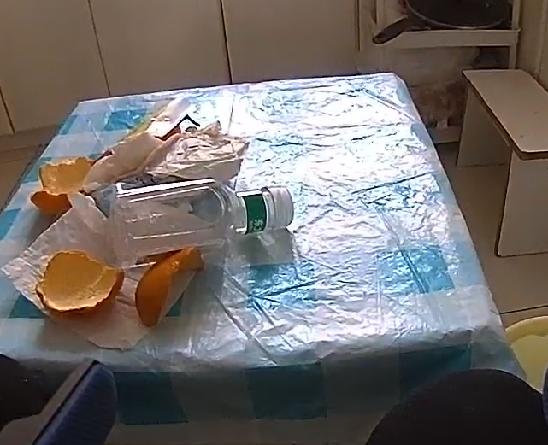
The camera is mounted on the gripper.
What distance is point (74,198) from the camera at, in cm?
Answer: Estimated at 48.2 centimetres.
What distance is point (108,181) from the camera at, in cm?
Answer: Estimated at 54.6 centimetres.
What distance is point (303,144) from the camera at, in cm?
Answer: Estimated at 61.0 centimetres.
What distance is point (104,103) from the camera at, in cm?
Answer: Estimated at 76.5 centimetres.
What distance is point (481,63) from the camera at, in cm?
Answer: Estimated at 122.6 centimetres.
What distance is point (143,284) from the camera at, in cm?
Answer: Estimated at 41.2 centimetres.
